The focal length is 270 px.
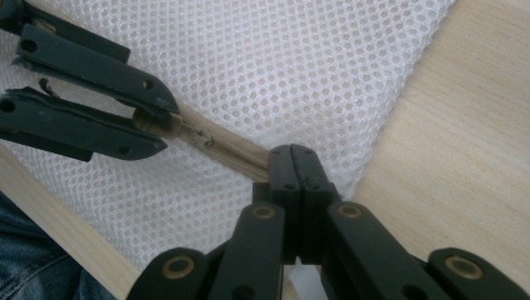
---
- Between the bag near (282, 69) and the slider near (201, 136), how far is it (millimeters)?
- 46 millimeters
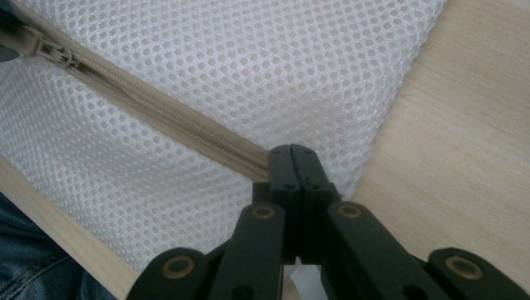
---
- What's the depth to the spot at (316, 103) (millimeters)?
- 116 millimeters
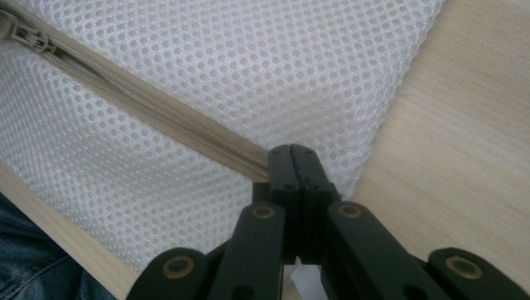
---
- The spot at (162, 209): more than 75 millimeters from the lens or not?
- yep
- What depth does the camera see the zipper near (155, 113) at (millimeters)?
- 126 millimeters
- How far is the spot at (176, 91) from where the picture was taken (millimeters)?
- 126 millimeters
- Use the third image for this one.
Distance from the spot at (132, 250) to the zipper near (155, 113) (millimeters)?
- 64 millimeters
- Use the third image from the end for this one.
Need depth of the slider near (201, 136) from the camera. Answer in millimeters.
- 120 millimeters
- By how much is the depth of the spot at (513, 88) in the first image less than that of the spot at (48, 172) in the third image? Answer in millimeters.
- 33 millimeters
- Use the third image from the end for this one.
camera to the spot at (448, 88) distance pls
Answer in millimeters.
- 108 millimeters
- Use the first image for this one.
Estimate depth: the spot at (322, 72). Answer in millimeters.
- 116 millimeters
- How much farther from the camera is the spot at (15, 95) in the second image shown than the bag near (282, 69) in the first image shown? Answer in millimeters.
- 22 millimeters
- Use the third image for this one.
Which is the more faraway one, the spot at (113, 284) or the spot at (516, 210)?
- the spot at (113, 284)
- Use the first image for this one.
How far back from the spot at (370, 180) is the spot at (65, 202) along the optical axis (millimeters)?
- 26 millimeters
